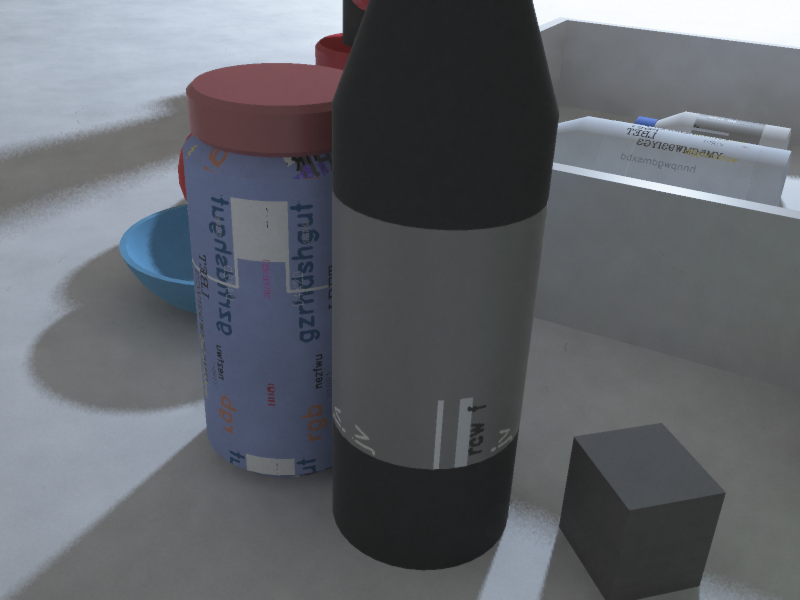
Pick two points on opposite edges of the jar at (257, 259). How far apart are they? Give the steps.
Real span ≈ 13.7 cm
Edges: (252, 471), (263, 63)
Span in pixels = sqrt((263 - 252)^2 + (471 - 63)^2) = 408 px
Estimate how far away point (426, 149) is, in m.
0.200
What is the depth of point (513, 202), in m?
0.212
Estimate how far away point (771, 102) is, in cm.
66.2
